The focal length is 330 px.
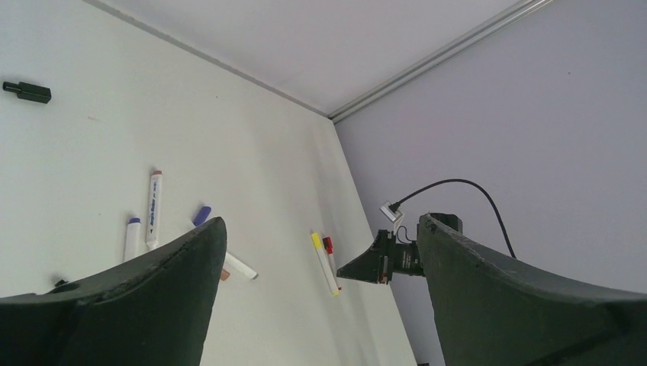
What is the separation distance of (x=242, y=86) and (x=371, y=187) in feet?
1.528

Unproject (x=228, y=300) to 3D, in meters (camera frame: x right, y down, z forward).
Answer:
(-0.123, 0.148, 0.415)

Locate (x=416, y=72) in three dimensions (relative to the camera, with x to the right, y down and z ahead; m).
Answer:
(0.247, -0.303, 0.881)

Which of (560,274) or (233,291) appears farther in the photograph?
(560,274)

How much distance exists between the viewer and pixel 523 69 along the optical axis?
0.773 meters

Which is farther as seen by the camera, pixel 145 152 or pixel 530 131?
pixel 530 131

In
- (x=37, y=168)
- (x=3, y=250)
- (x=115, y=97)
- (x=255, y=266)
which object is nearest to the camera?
(x=3, y=250)

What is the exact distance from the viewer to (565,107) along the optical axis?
72.6 cm

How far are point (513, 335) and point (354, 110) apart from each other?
0.930m

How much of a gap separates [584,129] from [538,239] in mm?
260

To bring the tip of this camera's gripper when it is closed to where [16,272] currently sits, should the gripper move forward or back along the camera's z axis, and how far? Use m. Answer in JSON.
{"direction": "forward", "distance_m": 0.111}

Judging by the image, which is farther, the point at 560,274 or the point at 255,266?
the point at 560,274

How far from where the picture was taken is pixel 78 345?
60mm

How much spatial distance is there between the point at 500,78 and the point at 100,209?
0.853 metres

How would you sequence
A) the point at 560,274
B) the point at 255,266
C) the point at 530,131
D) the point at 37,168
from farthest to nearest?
the point at 530,131 → the point at 560,274 → the point at 255,266 → the point at 37,168

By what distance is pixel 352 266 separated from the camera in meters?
0.620

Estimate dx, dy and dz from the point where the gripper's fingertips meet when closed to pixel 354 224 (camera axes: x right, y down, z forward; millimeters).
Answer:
(73, 81, 656)

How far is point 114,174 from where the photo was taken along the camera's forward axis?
35.9cm

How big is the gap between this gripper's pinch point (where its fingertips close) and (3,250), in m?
0.280

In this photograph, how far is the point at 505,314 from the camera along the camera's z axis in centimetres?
7.7

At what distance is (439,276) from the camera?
0.395 feet

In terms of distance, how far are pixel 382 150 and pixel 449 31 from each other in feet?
1.112

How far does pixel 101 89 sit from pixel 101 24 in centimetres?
10.5

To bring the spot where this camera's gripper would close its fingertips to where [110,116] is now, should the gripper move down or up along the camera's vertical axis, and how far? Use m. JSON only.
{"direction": "up", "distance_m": 0.098}

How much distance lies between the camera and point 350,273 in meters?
0.618

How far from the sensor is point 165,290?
0.092 meters

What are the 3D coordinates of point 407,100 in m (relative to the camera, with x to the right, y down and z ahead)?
(0.229, -0.233, 0.907)
